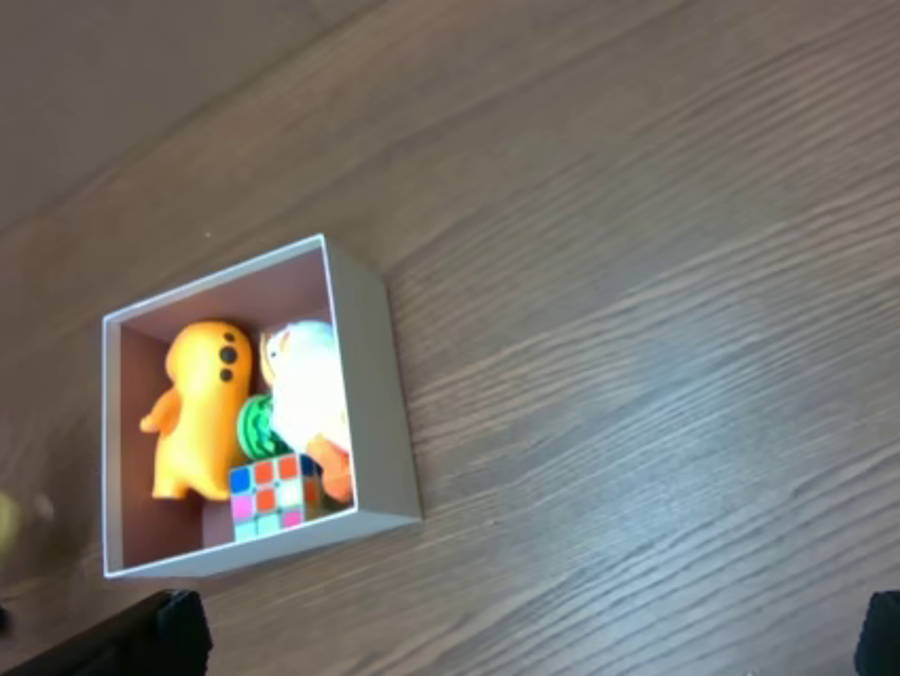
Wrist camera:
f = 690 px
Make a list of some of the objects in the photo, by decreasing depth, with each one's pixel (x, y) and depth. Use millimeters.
1. yellow plush toy: [208, 365], 510 mm
2. gray box: [142, 537], 483 mm
3. white plush toy: [301, 363], 470 mm
4. colorful puzzle cube: [270, 496], 464 mm

